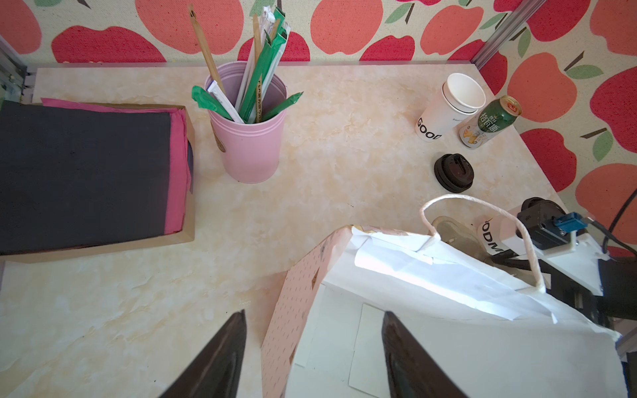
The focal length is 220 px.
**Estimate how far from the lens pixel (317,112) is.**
Close to 51.3 centimeters.

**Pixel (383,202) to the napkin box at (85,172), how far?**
Approximately 49.5 centimeters.

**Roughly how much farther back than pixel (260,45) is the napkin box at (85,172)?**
Roughly 4.8 centimeters.

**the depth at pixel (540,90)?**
I'd say 64.4 centimeters.

